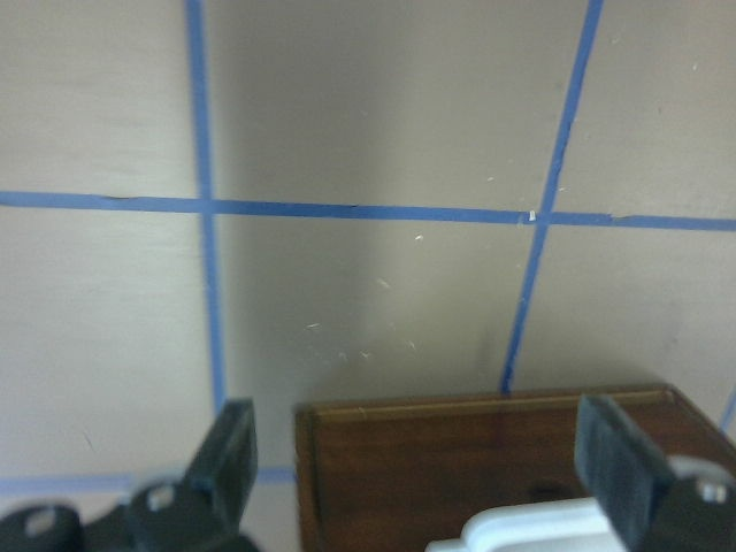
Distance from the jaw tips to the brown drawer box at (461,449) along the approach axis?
The brown drawer box at (461,449) is 221 mm ahead.
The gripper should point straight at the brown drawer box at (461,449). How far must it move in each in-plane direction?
Jog 47 mm right and 140 mm down.
